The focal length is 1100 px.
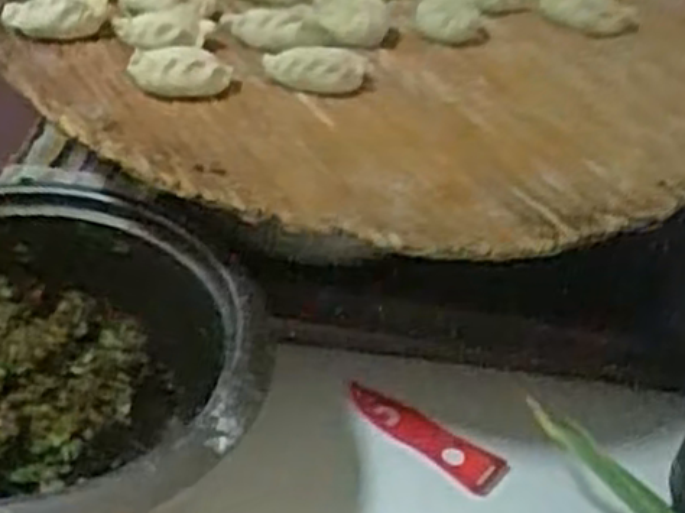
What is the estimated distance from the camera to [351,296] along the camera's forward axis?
67.6 centimetres

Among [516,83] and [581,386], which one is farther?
[581,386]

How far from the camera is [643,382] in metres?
0.722

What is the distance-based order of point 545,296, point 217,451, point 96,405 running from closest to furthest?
1. point 217,451
2. point 96,405
3. point 545,296

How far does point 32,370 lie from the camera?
605 millimetres

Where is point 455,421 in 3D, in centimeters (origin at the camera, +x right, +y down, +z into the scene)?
(6.9, 10.0, 67.9)

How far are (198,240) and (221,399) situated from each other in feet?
0.424

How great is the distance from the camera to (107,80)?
0.597m

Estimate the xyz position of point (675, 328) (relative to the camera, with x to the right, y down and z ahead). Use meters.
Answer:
(0.209, 0.045, 0.705)

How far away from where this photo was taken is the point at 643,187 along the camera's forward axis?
0.581 m

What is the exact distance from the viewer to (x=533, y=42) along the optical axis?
686 mm

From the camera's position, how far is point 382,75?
636 millimetres

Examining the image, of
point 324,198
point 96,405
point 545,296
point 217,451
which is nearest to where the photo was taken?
point 217,451

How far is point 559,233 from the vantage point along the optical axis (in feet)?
1.796

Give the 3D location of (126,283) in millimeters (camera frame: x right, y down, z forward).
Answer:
(-127, 16, 641)

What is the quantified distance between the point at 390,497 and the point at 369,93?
8.96 inches

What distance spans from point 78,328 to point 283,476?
14.7 centimetres

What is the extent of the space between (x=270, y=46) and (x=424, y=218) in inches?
6.90

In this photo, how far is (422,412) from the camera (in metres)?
0.681

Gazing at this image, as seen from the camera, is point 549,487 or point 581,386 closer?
point 549,487

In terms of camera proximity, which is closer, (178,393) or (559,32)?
(178,393)

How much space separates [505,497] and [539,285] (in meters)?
0.130

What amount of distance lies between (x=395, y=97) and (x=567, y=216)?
129 mm
